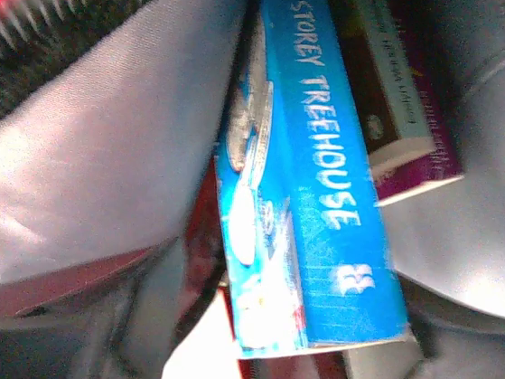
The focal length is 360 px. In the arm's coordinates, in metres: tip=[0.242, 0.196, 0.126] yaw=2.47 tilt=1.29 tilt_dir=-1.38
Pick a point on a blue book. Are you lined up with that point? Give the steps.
Blue book: at (313, 202)
Where the gripper would land, going straight down: (435, 222)
Offset right in the picture ≈ 0.055 m, after correcting for the viewing angle (in raw pixels, the point is left of the landing spot)
Offset up in the picture ≈ 0.029 m
Picture right, in the arm's axes = (cos(yaw), sin(yaw)) = (cos(2.47), sin(2.47)) = (-0.783, 0.622)
Picture up, in the arm's axes = (-sin(yaw), cos(yaw)) = (-0.622, -0.783)
Move = offset right * picture right + offset up * picture up = 0.055 * (-0.783, 0.622) + 0.029 * (-0.622, -0.783) = (-0.061, 0.012) m
Goal = tip + move = (0.242, 0.196) + (-0.061, 0.012) = (0.181, 0.208) m
Distance to move = sqrt((-0.061)^2 + 0.012^2) = 0.062 m
Lined up (within 0.02 m)? 0.062 >= 0.02, so no
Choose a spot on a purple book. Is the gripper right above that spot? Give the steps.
Purple book: at (411, 176)
Where the gripper would land, going straight down: (435, 222)
Offset right in the picture ≈ 0.005 m, after correcting for the viewing angle (in raw pixels, the point is left of the landing spot)
Offset up in the picture ≈ 0.026 m
Picture right, in the arm's axes = (cos(yaw), sin(yaw)) = (cos(2.47), sin(2.47)) = (-0.783, 0.622)
Picture up, in the arm's axes = (-sin(yaw), cos(yaw)) = (-0.622, -0.783)
Move = offset right * picture right + offset up * picture up = 0.005 * (-0.783, 0.622) + 0.026 * (-0.622, -0.783) = (-0.020, -0.017) m
Goal = tip + move = (0.242, 0.196) + (-0.020, -0.017) = (0.222, 0.179) m
Distance to move = sqrt((-0.020)^2 + (-0.017)^2) = 0.026 m
Lined up (within 0.02 m)? 0.026 >= 0.02, so no
